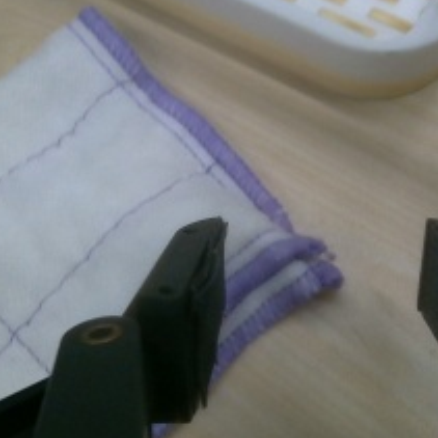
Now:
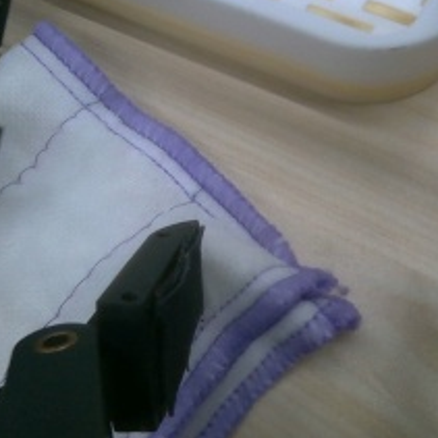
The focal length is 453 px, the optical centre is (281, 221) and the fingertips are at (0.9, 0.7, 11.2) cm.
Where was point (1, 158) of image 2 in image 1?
[44, 124]
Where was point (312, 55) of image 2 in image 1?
[320, 53]
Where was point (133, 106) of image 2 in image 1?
[161, 87]
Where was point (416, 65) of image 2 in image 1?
[411, 68]
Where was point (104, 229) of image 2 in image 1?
[131, 189]
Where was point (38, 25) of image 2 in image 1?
[82, 10]
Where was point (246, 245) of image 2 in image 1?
[251, 212]
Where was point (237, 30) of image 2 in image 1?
[257, 27]
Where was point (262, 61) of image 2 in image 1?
[277, 56]
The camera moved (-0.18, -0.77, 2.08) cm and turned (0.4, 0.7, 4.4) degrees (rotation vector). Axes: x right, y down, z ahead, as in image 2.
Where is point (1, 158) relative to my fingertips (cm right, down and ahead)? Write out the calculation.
In image 1: (44, 124)
Lens distortion: small
Corrected for the turn = (44, 124) rotated by (-0.4, -0.7, -4.4) degrees = (31, 145)
Shift in x = 31 - 1 = 30 px
Pixels from centre = 31 - 281 = -250 px
Depth = (focal length * move right - pixels from centre * move ahead) / shift = (453 * (-0.18) - (-250) * 2.08) / 30 = (-81.54 - (-520)) / 30 = 438.46 / 30 = 14.6 cm
Right of the camera = (x - centre x) * depth / focal length = (1 - 281) * 14.6 / 453 = -9.0 cm
Down from the camera = (y - centre y) * depth / focal length = (158 - 221) * 14.6 / 453 = -2.0 cm
Offset = (right, down, depth) - fingertips = (-9.0, -2.0, 14.6) - (0.9, 0.7, 11.2) = (-9.9, -2.7, 3.4) cm
Would closing now pinch that exact spot? no
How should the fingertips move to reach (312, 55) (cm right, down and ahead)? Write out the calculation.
In image 1: (320, 53)
Lens distortion: small
Corrected for the turn = (320, 53) rotated by (-0.4, -0.7, -4.4) degrees = (302, 54)
Shift in x = 302 - 312 = -10 px
Pixels from centre = 302 - 281 = 21 px
Depth = (focal length * move right - pixels from centre * move ahead) / shift = (453 * (-0.18) - 21 * 2.08) / (-10) = (-81.54 - 43.68) / (-10) = -125.22 / (-10) = 12.5 cm
Right of the camera = (x - centre x) * depth / focal length = (312 - 281) * 12.5 / 453 = 0.9 cm
Down from the camera = (y - centre y) * depth / focal length = (55 - 221) * 12.5 / 453 = -4.6 cm
Offset = (right, down, depth) - fingertips = (0.9, -4.6, 12.5) - (0.9, 0.7, 11.2) = (0.0, -5.3, 1.3) cm
Would closing now pinch that exact spot? no
